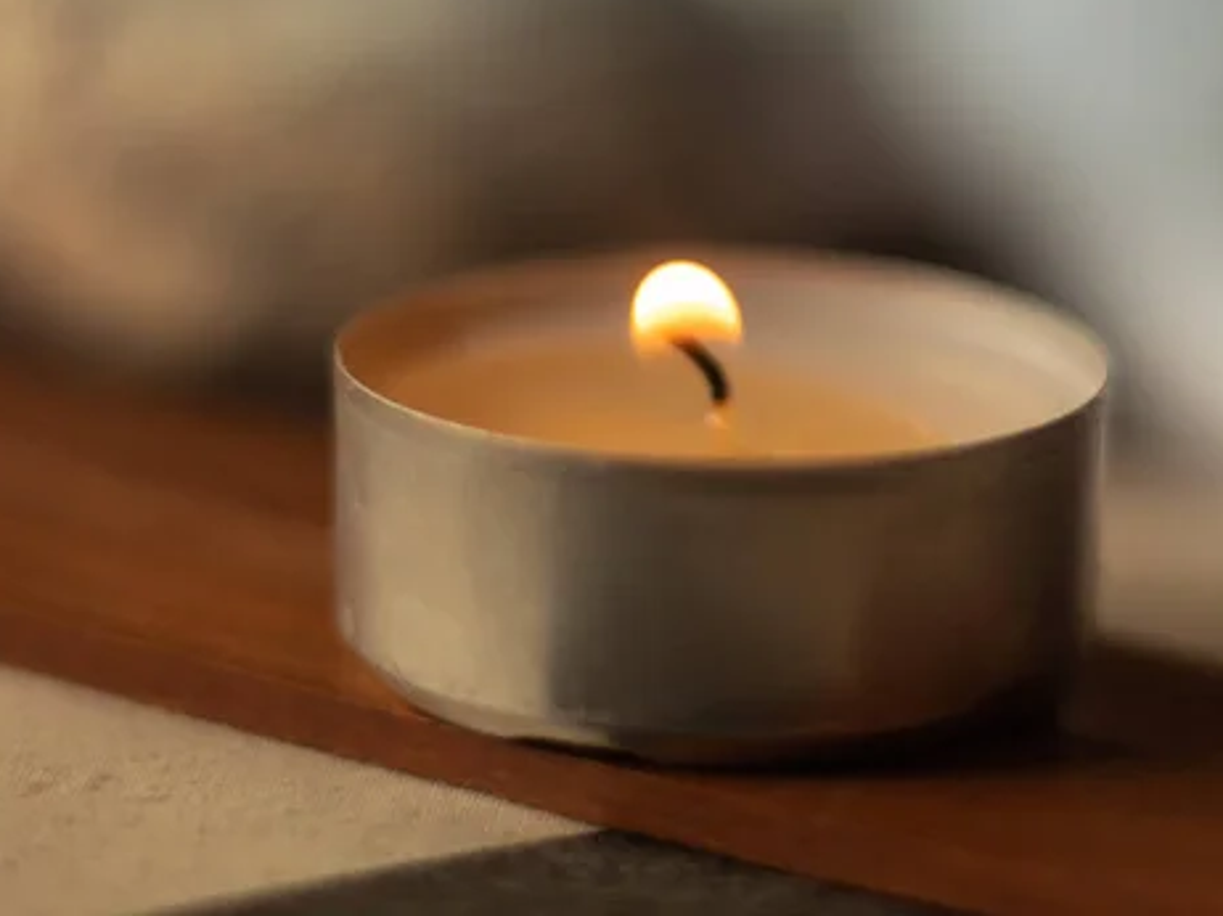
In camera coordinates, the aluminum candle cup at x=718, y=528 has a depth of 0.181 m.
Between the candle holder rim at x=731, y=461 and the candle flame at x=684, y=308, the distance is 0.022 m.
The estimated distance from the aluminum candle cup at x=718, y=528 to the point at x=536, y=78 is 0.058 m.
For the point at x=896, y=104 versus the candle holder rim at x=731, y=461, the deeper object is the point at x=896, y=104.
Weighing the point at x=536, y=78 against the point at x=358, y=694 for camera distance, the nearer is the point at x=358, y=694.
